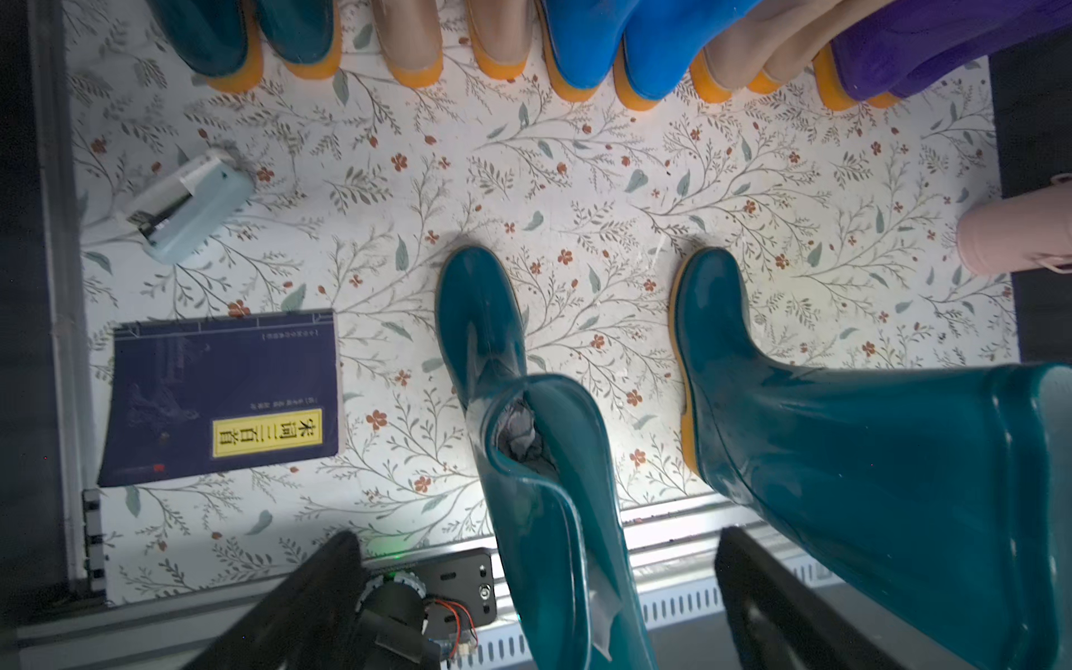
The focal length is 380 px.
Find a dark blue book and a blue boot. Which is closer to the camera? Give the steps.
Dark blue book: pixel (225, 389), depth ≈ 34.2 cm
Blue boot: pixel (906, 470), depth ≈ 21.9 cm
Depths: 21.9 < 34.2
Answer: blue boot
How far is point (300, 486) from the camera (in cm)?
36.4
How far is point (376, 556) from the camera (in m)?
0.374
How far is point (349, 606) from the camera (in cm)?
9.1
